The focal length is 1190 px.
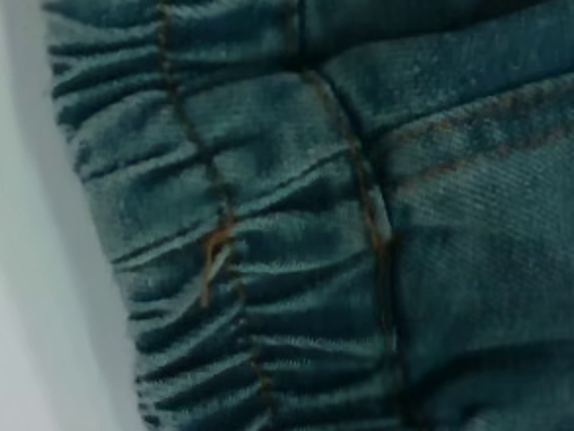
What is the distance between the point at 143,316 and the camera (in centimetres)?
18.3

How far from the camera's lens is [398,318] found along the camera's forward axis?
7.66 inches

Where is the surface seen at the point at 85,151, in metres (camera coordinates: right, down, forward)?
(-0.031, -0.010, 0.184)

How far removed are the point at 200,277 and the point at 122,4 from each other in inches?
1.72

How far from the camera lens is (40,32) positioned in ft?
0.614

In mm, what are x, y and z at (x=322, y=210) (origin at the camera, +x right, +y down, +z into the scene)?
(6, -1, 188)

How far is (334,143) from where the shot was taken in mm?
188

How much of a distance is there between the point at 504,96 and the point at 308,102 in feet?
0.105

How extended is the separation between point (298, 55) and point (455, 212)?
0.035 metres

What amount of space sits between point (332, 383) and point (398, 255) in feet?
0.077

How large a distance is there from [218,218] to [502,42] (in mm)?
55

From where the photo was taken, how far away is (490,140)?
19.4cm

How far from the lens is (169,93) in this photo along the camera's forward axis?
186 millimetres

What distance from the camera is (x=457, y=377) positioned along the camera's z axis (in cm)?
20.2

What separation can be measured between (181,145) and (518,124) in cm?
5.5

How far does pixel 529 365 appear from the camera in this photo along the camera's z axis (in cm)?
20.7

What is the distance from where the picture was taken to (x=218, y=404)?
0.618 ft

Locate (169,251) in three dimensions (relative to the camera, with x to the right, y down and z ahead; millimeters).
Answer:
(-18, 6, 183)
